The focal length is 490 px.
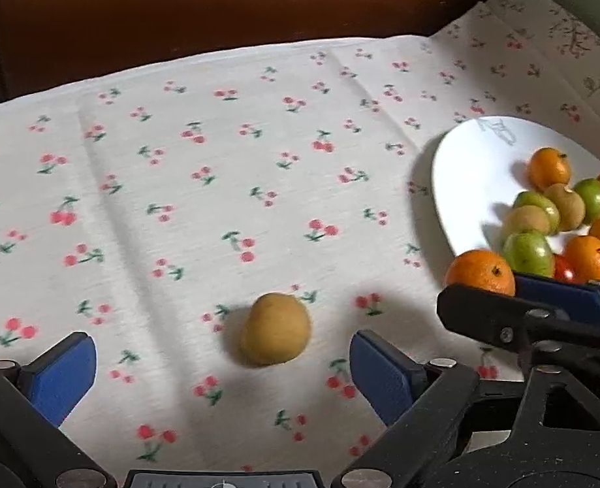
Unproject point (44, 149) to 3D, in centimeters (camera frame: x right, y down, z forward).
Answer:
(-14.1, -5.2, 24.1)

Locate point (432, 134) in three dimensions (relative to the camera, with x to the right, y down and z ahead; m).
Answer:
(0.093, -0.073, 0.323)

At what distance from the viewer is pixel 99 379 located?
0.18 m

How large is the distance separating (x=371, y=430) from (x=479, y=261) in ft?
0.27

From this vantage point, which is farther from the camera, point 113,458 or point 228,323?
point 228,323

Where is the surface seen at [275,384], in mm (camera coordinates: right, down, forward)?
(-9, 58, 198)

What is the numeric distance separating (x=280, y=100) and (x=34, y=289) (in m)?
0.19

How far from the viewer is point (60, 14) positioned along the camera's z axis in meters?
0.29

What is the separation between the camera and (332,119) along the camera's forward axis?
307 mm

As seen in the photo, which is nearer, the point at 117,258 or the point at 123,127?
the point at 117,258

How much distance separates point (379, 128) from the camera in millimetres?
313

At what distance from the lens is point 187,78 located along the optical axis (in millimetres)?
298

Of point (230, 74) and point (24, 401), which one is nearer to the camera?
point (24, 401)

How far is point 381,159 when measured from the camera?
0.971 feet

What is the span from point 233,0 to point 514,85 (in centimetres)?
24.2

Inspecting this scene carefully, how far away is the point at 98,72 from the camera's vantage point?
0.34 meters

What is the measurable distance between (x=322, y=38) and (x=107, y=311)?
11.84 inches

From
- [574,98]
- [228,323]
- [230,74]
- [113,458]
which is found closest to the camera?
[113,458]

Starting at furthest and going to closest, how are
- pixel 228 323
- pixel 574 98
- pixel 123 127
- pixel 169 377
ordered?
pixel 574 98
pixel 123 127
pixel 228 323
pixel 169 377

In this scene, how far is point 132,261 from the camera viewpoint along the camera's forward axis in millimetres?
215

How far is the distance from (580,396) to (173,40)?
13.91 inches

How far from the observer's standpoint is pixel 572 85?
1.126 feet

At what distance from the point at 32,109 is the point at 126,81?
6.4 centimetres
